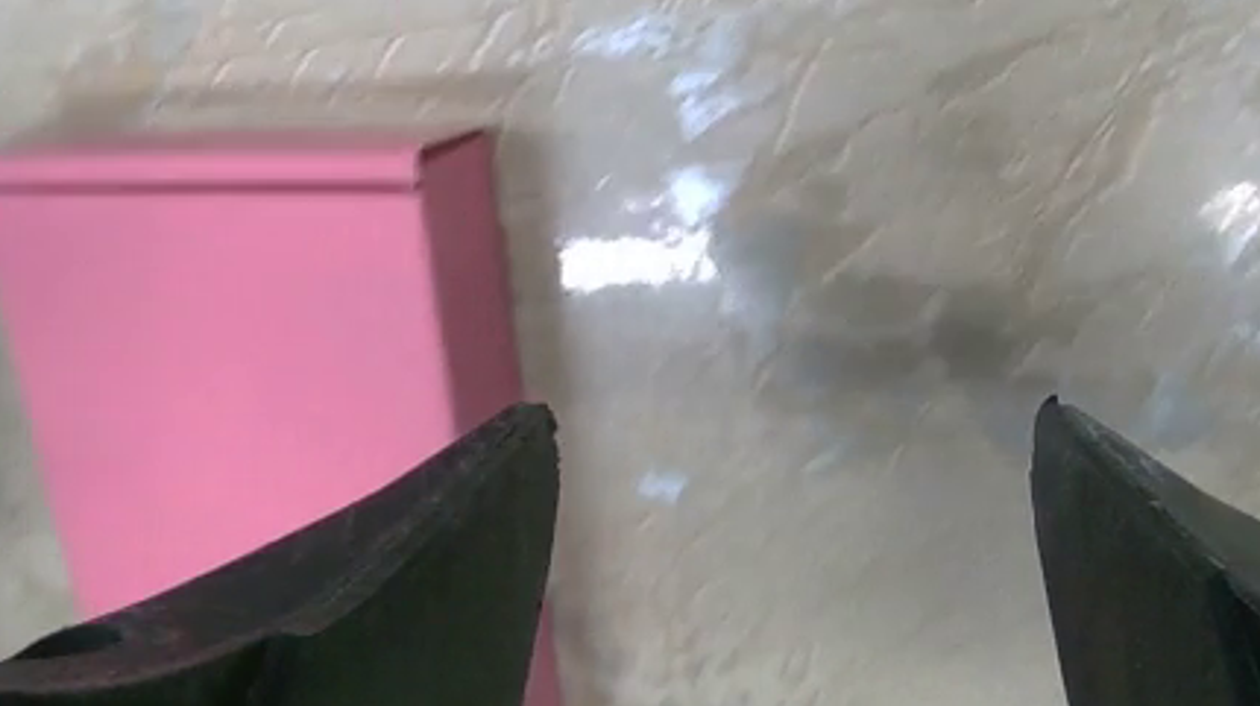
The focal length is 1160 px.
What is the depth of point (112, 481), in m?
0.197
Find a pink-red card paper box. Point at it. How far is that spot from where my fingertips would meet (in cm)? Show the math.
Where the fingertips would meet: at (788, 429), depth ≈ 14.9 cm
Pink-red card paper box: at (259, 317), depth ≈ 18.2 cm
Ahead = object depth - fingertip depth = 18.2 - 14.9 = 3.3 cm
Right of the fingertips ≈ -8.4 cm
Down from the fingertips ≈ -1.4 cm
Distance = √(ahead² + right² + down²) = √(3.3² + (-8.4)² + (-1.4)²) = 9.1 cm
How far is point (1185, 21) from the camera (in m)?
0.167
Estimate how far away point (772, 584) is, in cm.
20.9
